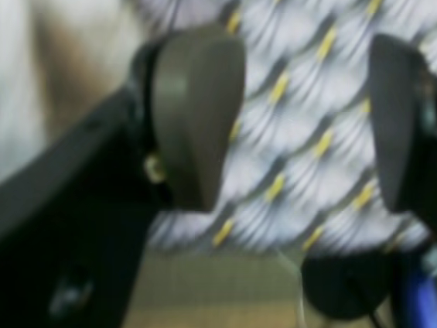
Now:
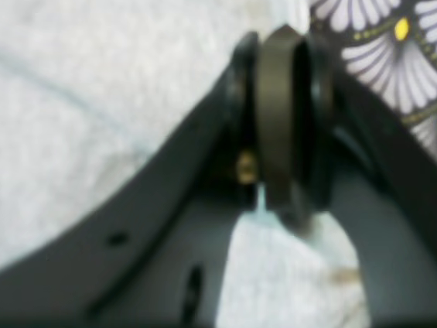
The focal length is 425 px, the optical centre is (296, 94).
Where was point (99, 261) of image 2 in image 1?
on the gripper
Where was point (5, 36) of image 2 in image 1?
out of view
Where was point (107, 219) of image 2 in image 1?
on the gripper
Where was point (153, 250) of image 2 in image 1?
on the gripper
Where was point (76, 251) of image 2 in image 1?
on the gripper
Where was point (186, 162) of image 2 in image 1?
on the gripper
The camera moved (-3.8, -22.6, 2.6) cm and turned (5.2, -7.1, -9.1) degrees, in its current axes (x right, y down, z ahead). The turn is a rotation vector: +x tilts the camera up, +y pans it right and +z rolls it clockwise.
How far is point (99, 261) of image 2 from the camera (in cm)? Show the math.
Match in image 1: it moves with the camera, so can't triangulate
Depth by eye: about 5.3 cm
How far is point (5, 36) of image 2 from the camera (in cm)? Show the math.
Match in image 1: out of view, so can't triangulate
Depth by eye: about 13.0 cm
